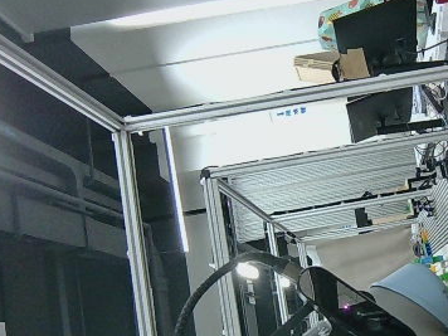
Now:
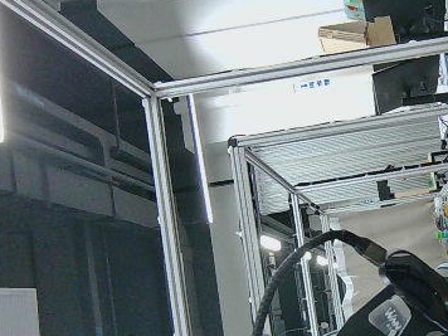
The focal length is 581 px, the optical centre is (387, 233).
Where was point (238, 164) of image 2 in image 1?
[211, 194]
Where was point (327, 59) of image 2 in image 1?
[300, 92]
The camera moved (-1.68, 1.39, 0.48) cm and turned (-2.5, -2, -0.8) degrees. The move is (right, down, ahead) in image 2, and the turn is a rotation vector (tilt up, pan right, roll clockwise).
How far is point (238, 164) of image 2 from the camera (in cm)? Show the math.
Match in image 1: (211, 194)
Lens distortion: small
Without the rotation = (211, 194) rotated by (2.5, 2, 0.8) degrees = (233, 167)
Shift in x = 233 - 238 = -5 px, too small to triangulate
Depth ≈ 221.5 cm
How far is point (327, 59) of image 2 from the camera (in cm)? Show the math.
Match in image 1: (300, 92)
Lens distortion: small
Without the rotation = (300, 92) rotated by (2.5, 2, 0.8) degrees = (322, 64)
Shift in x = 322 - 327 = -5 px, too small to triangulate
Depth ≈ 151.2 cm
